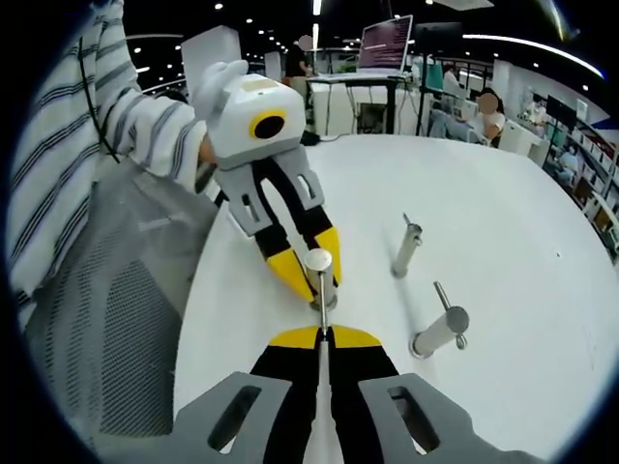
- Estimate depth: the spot at <326, 245>.
- 16.7 centimeters
- please estimate depth for the spot at <256, 210>
- 15.4 centimeters
- Give the 3D distance separating the spot at <354, 176> and the spot at <256, 210>.
- 23.2 centimeters
- Distance of the spot at <225, 185> from the lens?
- 14.9 centimeters
- How far off is the spot at <273, 147> from the spot at <426, 304>?
- 19.8 centimeters
- Checking: how far is the spot at <385, 233> from my camera right now?
- 24.2 centimeters
- Quick one: depth of the spot at <354, 176>?
- 34.1 centimeters
